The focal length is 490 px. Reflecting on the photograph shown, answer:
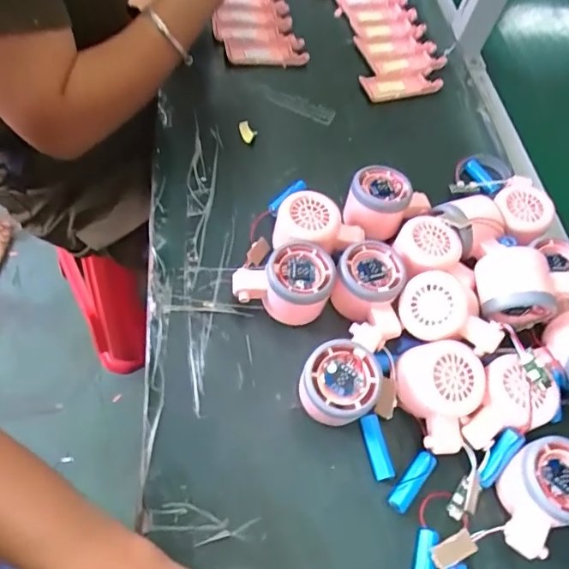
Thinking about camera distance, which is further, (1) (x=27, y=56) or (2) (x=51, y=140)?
(2) (x=51, y=140)

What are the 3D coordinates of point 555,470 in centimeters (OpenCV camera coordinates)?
(19.6, 13.5, 35.6)

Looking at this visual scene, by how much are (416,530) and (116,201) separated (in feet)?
1.689

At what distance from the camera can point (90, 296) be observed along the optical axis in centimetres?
109.3

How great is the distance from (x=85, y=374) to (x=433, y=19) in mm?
993

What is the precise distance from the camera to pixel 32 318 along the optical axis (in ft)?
4.024

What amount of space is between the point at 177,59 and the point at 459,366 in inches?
15.38

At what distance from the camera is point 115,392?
3.654ft

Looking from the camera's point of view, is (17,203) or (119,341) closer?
(17,203)

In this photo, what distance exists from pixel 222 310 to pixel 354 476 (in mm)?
176

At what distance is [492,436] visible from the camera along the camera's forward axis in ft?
1.251

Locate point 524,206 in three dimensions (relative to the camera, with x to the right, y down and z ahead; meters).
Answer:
(0.231, -0.075, 0.474)

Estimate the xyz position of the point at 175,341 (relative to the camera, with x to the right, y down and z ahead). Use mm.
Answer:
(-93, 48, 417)

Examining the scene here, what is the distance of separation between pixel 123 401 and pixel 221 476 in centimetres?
80.9

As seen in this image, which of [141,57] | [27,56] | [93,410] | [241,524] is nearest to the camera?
[241,524]

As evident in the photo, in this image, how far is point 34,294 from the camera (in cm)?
125.9

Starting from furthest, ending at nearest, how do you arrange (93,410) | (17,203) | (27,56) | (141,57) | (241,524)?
1. (93,410)
2. (17,203)
3. (141,57)
4. (27,56)
5. (241,524)

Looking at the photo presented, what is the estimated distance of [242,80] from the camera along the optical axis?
59.0cm

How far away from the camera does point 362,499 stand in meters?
0.372

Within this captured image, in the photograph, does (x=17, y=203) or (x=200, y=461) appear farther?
(x=17, y=203)

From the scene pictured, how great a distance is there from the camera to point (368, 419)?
0.394 metres

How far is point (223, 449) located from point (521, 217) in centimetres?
34.6

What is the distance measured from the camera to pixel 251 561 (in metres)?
0.343
